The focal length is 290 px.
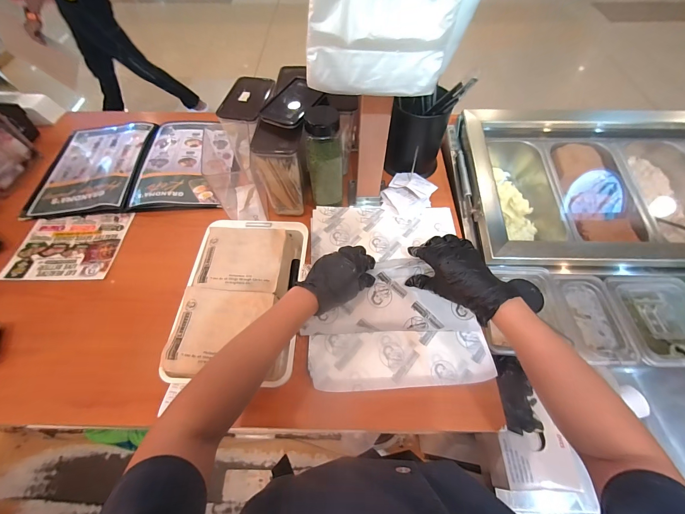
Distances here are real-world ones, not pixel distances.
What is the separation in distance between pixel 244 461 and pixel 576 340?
118.9 cm

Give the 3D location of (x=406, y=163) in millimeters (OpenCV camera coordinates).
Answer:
(149, -218, 677)

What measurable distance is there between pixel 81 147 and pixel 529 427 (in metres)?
1.178

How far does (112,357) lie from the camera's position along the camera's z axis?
53.1cm

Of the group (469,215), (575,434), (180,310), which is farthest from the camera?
(469,215)

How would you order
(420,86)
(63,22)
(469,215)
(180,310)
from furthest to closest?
(63,22), (469,215), (180,310), (420,86)

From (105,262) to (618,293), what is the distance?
1.018 meters

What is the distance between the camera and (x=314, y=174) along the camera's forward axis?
589 mm

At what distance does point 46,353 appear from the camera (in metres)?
0.514

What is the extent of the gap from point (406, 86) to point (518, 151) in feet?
1.685

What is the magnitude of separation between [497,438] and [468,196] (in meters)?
0.455

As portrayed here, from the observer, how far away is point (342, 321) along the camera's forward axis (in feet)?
1.570

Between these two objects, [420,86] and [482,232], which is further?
[482,232]

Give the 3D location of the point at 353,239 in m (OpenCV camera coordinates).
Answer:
(0.024, -0.038, 0.611)

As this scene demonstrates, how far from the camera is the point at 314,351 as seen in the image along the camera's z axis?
0.489m

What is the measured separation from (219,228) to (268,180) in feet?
0.430

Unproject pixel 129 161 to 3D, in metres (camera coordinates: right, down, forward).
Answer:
(-0.525, -0.235, 0.720)

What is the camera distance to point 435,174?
72.5 centimetres

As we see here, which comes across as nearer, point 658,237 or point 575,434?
point 575,434

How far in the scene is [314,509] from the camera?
0.255 metres

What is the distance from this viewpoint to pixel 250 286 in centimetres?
48.6

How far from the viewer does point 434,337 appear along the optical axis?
503 millimetres

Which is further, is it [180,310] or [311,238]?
[311,238]
